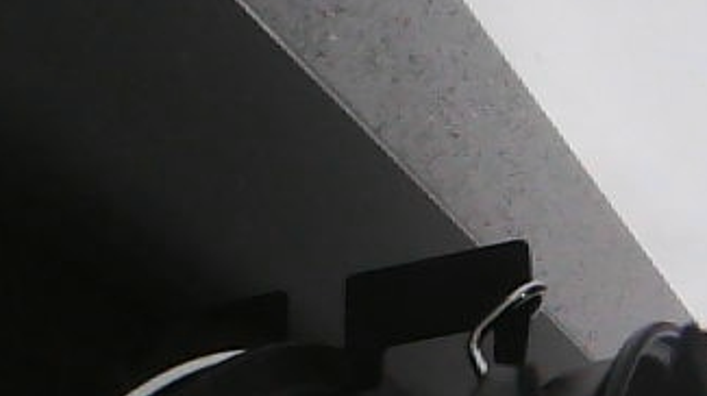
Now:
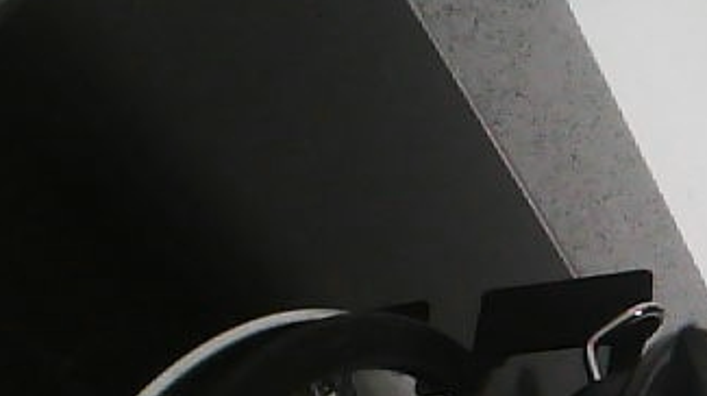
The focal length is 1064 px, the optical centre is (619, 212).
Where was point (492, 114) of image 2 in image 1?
[314, 44]
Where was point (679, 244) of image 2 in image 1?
[533, 109]
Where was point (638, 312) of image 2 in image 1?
[522, 294]
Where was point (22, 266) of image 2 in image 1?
out of view
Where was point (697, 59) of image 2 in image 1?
out of view
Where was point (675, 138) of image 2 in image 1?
[514, 4]
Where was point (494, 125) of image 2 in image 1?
[319, 56]
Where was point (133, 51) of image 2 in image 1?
out of view
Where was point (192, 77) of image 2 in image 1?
out of view
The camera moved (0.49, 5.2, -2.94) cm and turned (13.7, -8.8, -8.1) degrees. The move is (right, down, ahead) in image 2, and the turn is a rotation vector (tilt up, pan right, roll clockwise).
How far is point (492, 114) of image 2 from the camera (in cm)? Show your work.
In image 1: (314, 44)
Lens distortion: small
With the camera's turn undone = (314, 44) rotated by (-13.7, 8.8, 8.1) degrees = (495, 273)
Shift in y = 273 - 114 = 159 px
Pixels from centre = 273 - 212 = 61 px
Depth = (focal length * move down - pixels from centre * move ahead) / shift = (1064 * 5.2 - 61 * (-2.94)) / 159 = (5532.8 - (-179.34)) / 159 = 5712.14 / 159 = 35.9 cm
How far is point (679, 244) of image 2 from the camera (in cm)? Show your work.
In image 1: (533, 109)
Lens distortion: small
With the camera's turn undone = (533, 109) rotated by (-13.7, 8.8, 8.1) degrees = (694, 365)
Shift in y = 365 - 244 = 121 px
Pixels from centre = 365 - 212 = 153 px
Depth = (focal length * move down - pixels from centre * move ahead) / shift = (1064 * 5.2 - 153 * (-2.94)) / 121 = (5532.8 - (-449.82)) / 121 = 5982.62 / 121 = 49.4 cm
